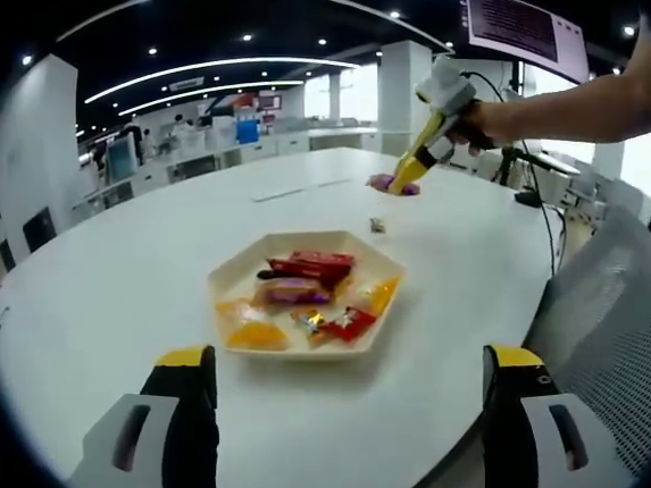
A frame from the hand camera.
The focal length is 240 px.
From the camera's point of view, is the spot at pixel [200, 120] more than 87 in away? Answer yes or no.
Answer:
Yes.
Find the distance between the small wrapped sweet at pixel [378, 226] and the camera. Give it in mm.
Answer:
The small wrapped sweet at pixel [378, 226] appears at a camera distance of 402 mm.
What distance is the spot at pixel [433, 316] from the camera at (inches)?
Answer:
The estimated depth of the spot at pixel [433, 316] from the camera is 8.9 in.
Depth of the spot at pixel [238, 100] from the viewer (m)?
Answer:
The spot at pixel [238, 100] lies at roughly 5.273 m from the camera.
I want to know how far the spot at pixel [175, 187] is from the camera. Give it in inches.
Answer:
The camera sees the spot at pixel [175, 187] at a depth of 33.0 in.
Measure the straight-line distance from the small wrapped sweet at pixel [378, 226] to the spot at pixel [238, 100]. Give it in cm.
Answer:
The Euclidean distance from the small wrapped sweet at pixel [378, 226] to the spot at pixel [238, 100] measures 665.0 cm.
